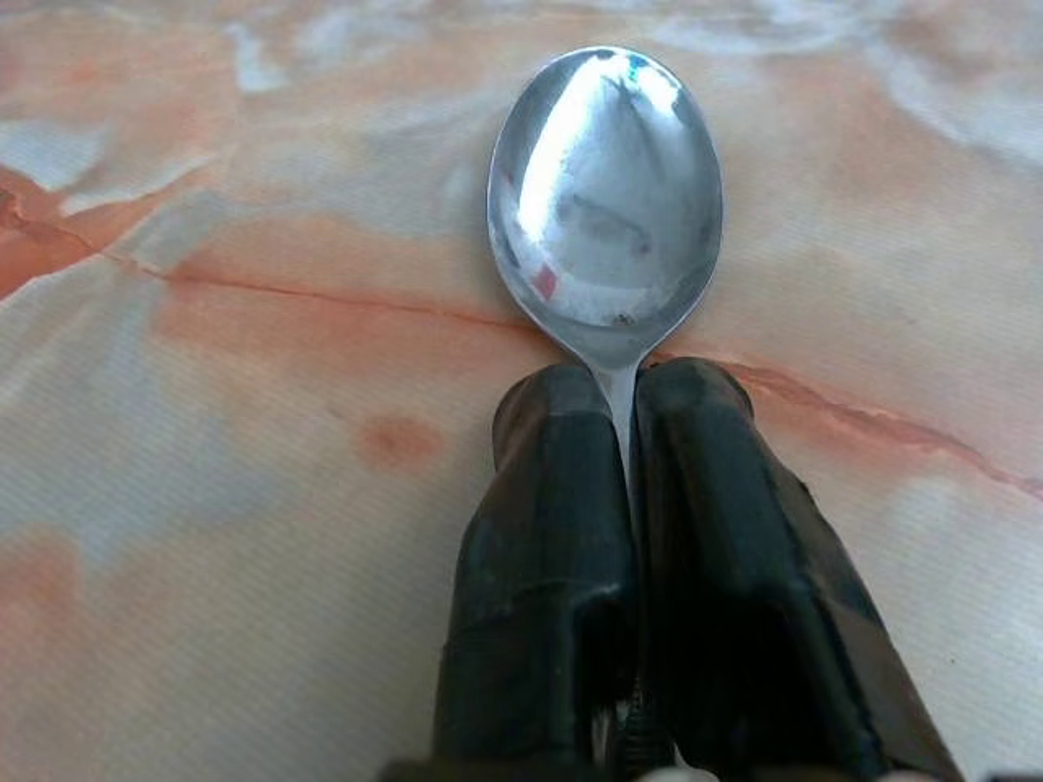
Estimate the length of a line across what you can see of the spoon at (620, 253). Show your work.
Physical size: about 4.5 cm
Edge pixels: (487, 196), (704, 290)
Size in the image = sqrt((704 - 487)^2 + (290 - 196)^2) = 236 px
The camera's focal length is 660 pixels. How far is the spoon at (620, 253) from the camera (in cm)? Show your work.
Depth = focal length * physical size / size in the image = 660 * 4.5 / 236 = 12.6 cm
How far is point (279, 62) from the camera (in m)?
0.154
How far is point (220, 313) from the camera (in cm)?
11.6
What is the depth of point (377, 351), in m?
0.110
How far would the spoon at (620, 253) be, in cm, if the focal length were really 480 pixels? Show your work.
Depth = focal length * physical size / size in the image = 480 * 4.5 / 236 = 9.2 cm
